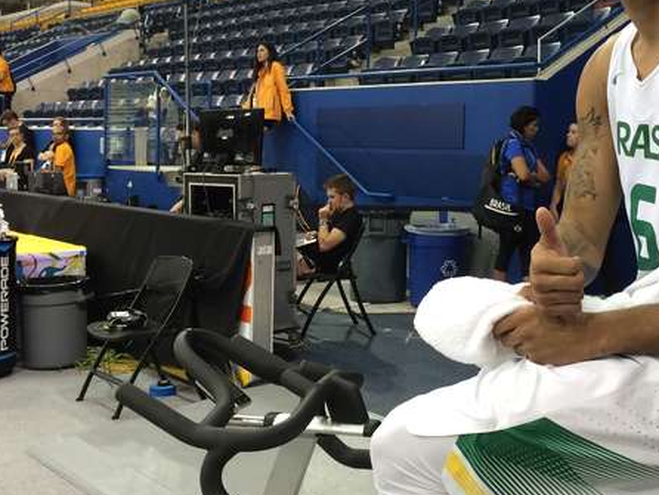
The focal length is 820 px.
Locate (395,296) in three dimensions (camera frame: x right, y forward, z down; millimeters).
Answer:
(550, 6800, 398)

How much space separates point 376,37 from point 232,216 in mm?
5628

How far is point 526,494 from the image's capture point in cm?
99

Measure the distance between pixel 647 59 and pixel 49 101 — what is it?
667 inches

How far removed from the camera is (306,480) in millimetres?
3336

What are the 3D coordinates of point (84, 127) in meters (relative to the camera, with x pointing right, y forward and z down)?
(-3.09, 10.60, -1.54)

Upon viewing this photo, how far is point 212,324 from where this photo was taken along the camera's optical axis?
4.64 meters

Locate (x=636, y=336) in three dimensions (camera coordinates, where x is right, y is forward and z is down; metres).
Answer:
(0.38, 0.99, 0.11)

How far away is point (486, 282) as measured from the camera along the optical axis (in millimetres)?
1087

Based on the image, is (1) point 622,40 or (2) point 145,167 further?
(2) point 145,167

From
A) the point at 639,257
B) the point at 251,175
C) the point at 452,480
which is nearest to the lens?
the point at 452,480

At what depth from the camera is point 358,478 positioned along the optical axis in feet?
11.1

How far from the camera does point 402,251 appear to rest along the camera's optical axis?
6.82m

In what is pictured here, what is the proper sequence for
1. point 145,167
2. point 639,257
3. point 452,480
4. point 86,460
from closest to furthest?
point 452,480 → point 639,257 → point 86,460 → point 145,167

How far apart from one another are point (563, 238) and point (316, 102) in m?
7.29

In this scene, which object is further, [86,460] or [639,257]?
[86,460]

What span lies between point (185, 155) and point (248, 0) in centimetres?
961

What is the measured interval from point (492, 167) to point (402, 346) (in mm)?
1479

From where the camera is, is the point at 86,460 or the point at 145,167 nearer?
the point at 86,460

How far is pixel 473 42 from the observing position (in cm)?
873

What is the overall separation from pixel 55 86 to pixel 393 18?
901 cm

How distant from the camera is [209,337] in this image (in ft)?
4.02

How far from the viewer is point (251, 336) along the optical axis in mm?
4420
